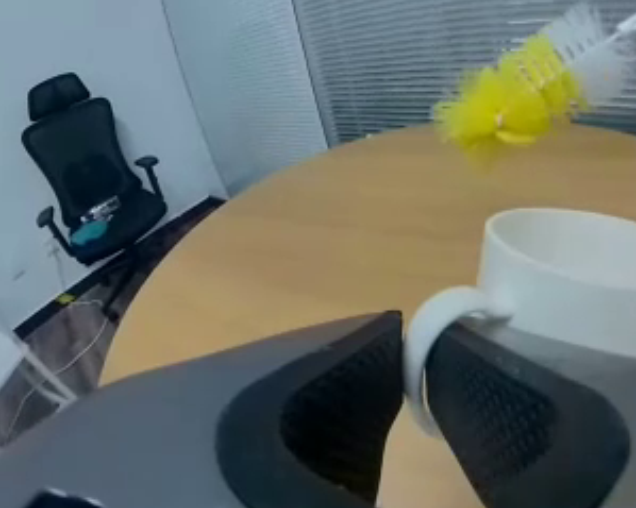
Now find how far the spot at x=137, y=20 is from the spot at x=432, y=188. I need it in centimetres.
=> 197.7
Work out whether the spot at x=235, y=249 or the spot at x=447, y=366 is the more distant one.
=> spot at x=235, y=249
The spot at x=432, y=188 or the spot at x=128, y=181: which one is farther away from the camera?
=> spot at x=128, y=181
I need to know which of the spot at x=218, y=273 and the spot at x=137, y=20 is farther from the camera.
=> spot at x=137, y=20
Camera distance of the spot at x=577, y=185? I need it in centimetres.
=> 39.2
